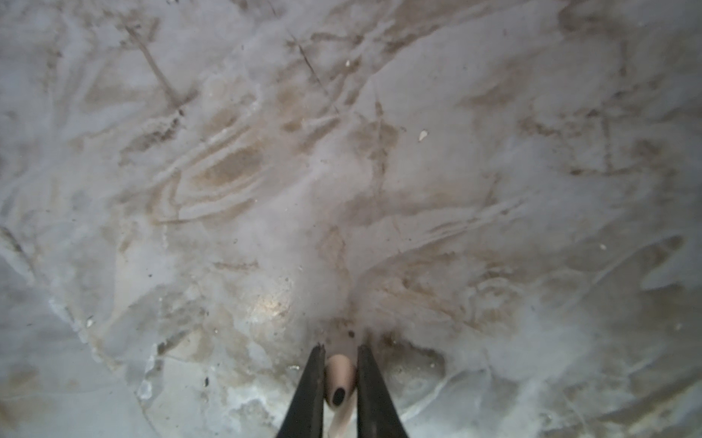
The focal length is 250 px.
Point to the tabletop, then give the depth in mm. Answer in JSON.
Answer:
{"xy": [337, 148], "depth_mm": 95}

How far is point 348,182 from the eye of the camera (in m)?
0.096

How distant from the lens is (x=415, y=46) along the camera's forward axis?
0.090 m

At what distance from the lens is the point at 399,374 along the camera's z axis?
0.104 meters

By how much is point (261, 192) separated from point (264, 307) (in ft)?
0.143

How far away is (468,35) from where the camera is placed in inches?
3.52

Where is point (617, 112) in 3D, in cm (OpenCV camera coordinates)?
(9.3, -3.5, 9.1)

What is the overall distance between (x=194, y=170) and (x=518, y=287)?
5.18 inches

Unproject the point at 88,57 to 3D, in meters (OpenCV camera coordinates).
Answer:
(-0.101, -0.058, 0.093)

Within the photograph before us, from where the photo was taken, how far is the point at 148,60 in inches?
3.64

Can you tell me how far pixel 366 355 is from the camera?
86 mm

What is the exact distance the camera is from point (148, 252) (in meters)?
0.101

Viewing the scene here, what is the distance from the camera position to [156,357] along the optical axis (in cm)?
10.6

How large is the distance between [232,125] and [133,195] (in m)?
0.049

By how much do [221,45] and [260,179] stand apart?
0.157ft
